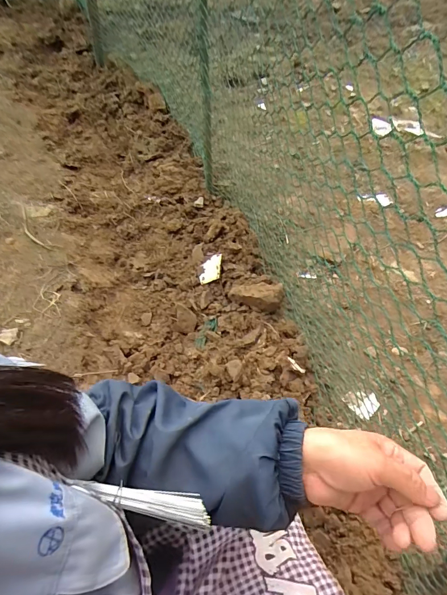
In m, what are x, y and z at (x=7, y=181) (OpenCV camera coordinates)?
(-0.743, -0.401, 1.234)

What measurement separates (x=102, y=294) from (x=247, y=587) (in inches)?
29.89

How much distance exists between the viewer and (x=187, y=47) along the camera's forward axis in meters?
1.326

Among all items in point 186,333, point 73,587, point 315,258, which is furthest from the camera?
point 315,258

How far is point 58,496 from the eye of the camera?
0.665 ft

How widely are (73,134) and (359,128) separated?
1162 mm

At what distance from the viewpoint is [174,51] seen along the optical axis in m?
1.463

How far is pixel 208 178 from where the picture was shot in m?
1.080

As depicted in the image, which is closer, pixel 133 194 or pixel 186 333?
pixel 186 333

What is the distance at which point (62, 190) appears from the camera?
116.2cm

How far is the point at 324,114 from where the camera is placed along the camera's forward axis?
140.6cm

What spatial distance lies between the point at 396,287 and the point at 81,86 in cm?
161.9

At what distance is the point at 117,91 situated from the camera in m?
1.593

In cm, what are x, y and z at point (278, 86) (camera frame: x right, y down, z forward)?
(25.2, -97.0, 162.9)

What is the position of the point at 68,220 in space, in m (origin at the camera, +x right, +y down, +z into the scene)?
(-0.484, -0.242, 1.117)

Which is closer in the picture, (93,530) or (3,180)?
(93,530)

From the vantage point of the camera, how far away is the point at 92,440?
0.959 feet

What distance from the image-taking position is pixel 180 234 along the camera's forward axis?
101.1cm

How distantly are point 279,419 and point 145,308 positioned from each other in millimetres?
669

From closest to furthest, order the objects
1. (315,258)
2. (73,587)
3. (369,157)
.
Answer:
(73,587)
(315,258)
(369,157)

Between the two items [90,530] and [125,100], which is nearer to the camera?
[90,530]

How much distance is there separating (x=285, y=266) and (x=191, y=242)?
26.2 cm

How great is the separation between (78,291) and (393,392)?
2.632 feet
